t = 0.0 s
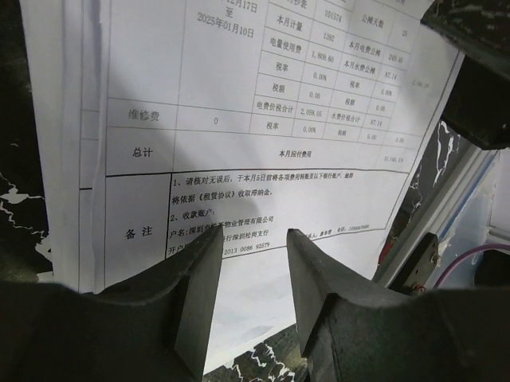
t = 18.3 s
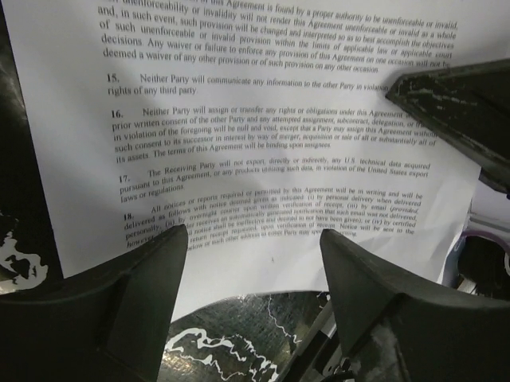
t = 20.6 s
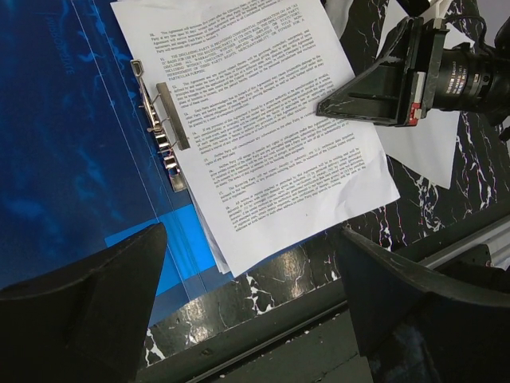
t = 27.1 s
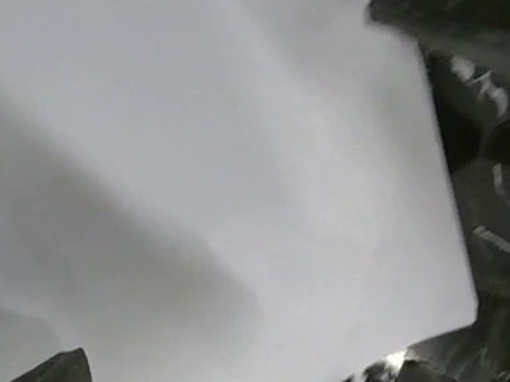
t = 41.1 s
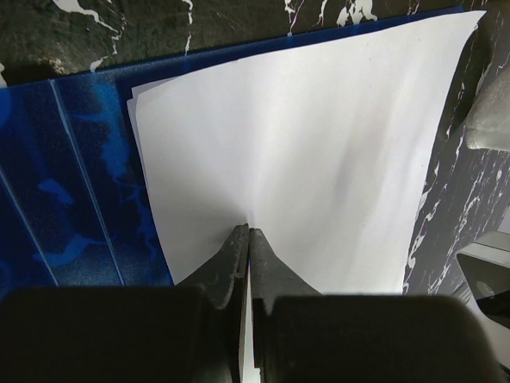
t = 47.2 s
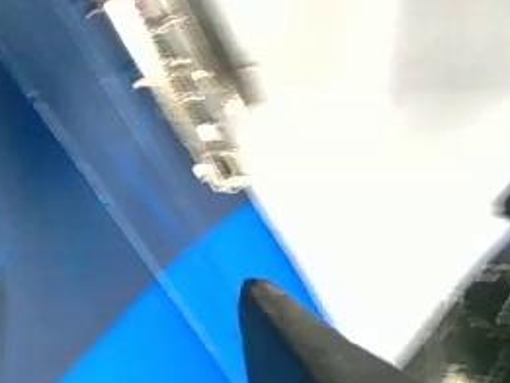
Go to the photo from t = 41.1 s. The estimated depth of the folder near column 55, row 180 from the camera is 9.4 cm.
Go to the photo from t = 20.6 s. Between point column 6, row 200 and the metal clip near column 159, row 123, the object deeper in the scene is the metal clip near column 159, row 123.
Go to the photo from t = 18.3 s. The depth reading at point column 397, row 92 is 14.9 cm.
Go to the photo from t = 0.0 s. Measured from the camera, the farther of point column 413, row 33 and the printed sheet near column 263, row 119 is point column 413, row 33.
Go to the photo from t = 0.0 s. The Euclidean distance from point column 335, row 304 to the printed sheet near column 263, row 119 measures 10.0 cm.
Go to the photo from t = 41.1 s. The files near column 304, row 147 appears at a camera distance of 15.6 cm.
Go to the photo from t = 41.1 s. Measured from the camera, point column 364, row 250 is 24.6 cm away.
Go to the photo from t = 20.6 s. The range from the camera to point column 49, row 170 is 27.5 cm.
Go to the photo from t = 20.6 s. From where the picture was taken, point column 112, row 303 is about 9.1 cm away.
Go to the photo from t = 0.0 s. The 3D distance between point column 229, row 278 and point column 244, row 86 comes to 9.6 cm.
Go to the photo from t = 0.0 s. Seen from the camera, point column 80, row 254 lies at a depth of 11.2 cm.
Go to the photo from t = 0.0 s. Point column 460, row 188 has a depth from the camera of 39.3 cm.
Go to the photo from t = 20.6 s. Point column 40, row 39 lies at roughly 27.9 cm from the camera.
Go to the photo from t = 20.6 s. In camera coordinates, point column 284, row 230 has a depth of 36.7 cm.
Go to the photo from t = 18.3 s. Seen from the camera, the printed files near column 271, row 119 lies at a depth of 15.2 cm.
